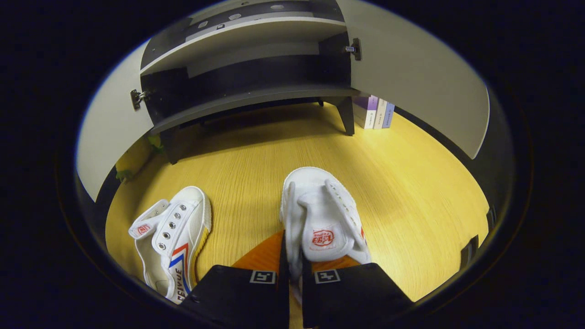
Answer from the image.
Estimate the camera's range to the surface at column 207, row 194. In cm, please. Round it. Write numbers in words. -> twenty-two centimetres
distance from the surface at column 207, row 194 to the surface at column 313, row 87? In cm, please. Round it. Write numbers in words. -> twenty-nine centimetres
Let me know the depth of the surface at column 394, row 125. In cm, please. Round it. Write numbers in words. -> thirty-five centimetres
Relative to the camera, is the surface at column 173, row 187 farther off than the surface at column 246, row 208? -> yes
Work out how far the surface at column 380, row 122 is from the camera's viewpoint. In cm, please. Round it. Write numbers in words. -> thirty-two centimetres
